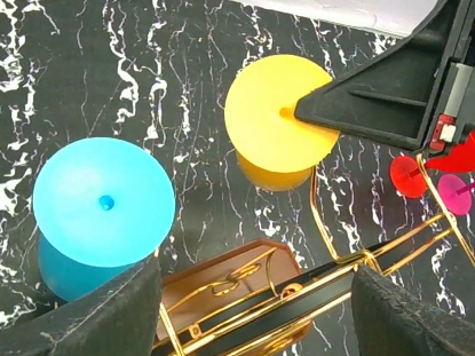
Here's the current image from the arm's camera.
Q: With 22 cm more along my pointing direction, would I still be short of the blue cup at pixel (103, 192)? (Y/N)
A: N
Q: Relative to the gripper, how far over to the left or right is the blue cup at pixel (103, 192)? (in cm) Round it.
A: left 9 cm
